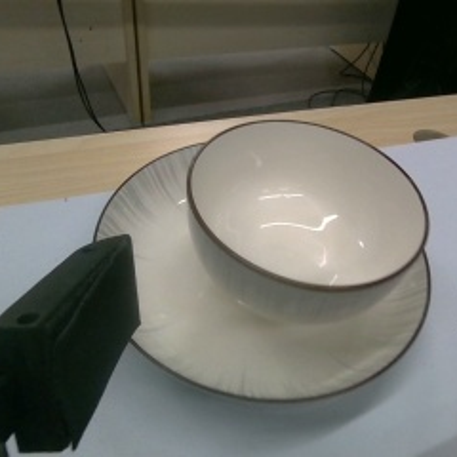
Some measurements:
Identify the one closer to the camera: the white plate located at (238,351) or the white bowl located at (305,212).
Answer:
the white plate
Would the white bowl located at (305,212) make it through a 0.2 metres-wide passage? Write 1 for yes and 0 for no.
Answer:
1
